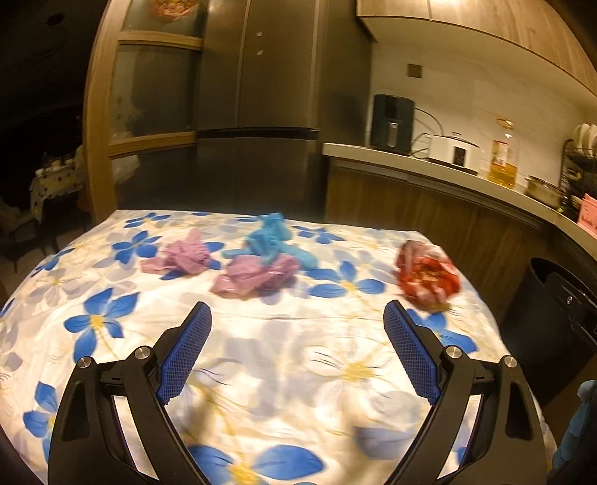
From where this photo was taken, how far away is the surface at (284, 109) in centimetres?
75.4 centimetres
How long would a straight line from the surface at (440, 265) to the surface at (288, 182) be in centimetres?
69.9 centimetres
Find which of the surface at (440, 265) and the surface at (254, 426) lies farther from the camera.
The surface at (440, 265)
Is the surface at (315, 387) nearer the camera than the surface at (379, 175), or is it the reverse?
The surface at (315, 387)
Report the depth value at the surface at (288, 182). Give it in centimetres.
86.4 centimetres
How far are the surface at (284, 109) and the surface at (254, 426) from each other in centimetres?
89.1 centimetres
